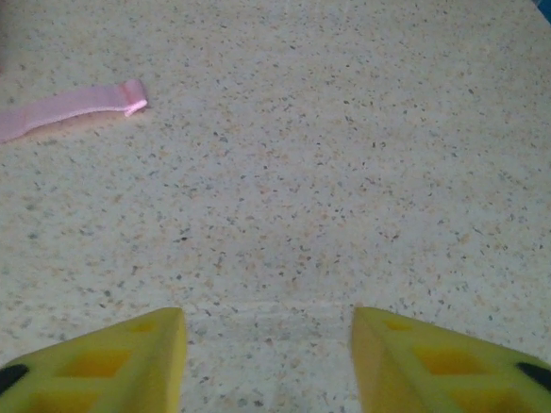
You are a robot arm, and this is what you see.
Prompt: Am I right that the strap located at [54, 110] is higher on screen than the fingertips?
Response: Yes.

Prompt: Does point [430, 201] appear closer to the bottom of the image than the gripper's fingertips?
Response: No.

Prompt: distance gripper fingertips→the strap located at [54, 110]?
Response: 199 millimeters.

